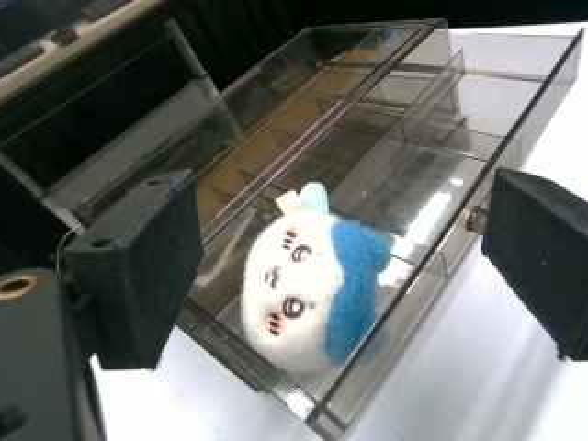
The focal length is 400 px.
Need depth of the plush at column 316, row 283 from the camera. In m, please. 0.143
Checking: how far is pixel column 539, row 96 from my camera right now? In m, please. 0.175
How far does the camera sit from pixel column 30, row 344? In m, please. 0.058
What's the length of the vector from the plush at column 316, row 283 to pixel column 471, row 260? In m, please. 0.136
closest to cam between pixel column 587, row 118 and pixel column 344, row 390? pixel column 344, row 390
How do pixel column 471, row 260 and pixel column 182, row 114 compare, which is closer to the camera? pixel column 471, row 260
